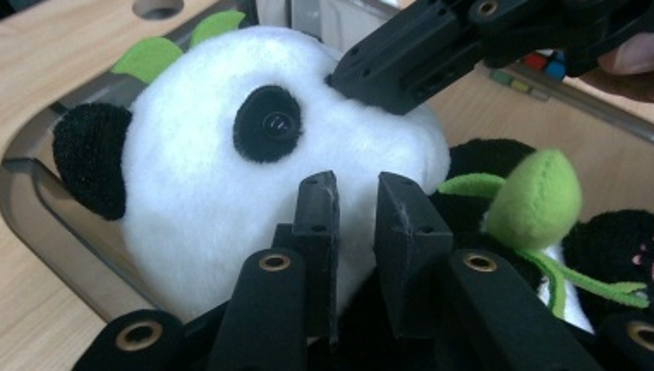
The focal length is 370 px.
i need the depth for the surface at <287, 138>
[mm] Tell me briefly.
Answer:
Estimated at 115 millimetres.
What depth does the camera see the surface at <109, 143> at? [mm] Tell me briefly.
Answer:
116 millimetres.
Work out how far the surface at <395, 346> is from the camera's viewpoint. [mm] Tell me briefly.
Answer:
Maybe 105 millimetres.
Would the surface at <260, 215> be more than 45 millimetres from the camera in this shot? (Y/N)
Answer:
Y.
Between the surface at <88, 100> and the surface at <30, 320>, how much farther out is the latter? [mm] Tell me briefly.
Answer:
Something like 80 millimetres.
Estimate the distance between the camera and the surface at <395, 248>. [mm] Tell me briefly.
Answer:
Close to 79 millimetres.
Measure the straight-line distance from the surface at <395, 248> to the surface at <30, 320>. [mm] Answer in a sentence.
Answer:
It comes to 230 millimetres.
